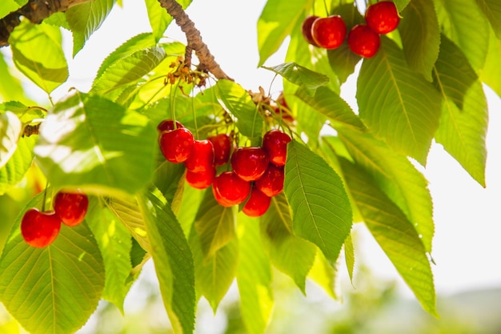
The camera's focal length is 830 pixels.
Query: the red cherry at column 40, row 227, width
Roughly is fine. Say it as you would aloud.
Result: two centimetres
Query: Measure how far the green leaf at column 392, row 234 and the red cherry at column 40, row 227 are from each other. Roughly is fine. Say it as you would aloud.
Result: twenty-four centimetres
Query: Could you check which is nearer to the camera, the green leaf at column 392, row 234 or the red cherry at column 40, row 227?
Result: the red cherry
